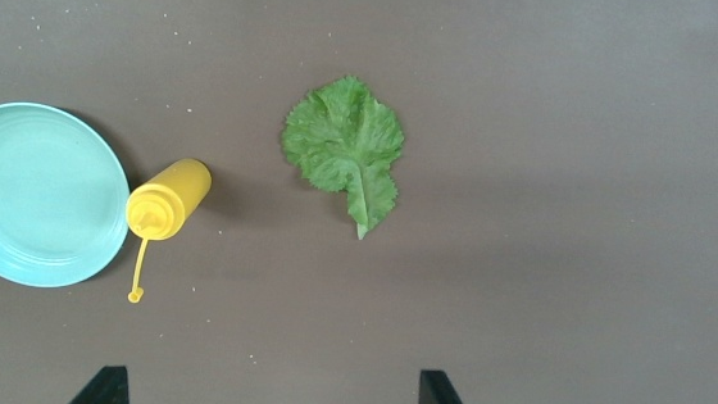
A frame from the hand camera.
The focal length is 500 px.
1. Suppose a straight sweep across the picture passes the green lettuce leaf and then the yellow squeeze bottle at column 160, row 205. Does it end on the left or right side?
left
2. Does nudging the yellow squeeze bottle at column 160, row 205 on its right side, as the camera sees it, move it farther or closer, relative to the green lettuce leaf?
farther
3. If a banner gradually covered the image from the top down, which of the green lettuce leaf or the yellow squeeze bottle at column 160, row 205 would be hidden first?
the green lettuce leaf
